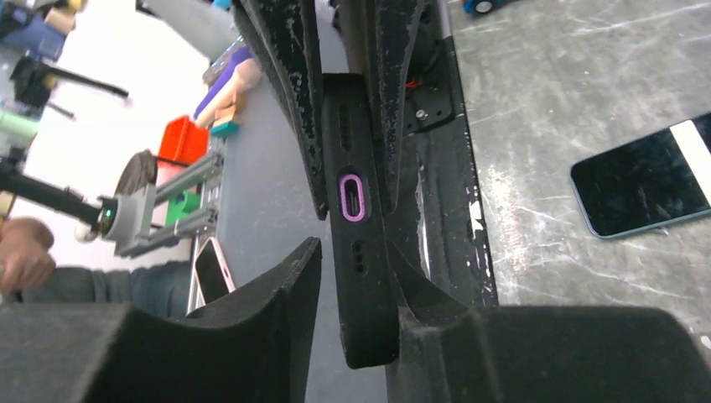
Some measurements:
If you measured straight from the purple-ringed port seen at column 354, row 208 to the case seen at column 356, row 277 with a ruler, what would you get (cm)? 1.6 centimeters
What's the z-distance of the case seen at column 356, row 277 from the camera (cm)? 8.3 centimeters
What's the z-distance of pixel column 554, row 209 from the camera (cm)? 32.2 centimeters
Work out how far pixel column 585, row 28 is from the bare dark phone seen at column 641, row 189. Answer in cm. 17.0 centimeters
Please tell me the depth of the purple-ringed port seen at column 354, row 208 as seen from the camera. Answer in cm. 8.7 centimeters
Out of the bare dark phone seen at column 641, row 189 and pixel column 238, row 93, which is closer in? the bare dark phone seen at column 641, row 189
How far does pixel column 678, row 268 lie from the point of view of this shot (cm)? 25.9 centimeters
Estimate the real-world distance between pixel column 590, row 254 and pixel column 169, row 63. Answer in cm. 296.5 centimeters
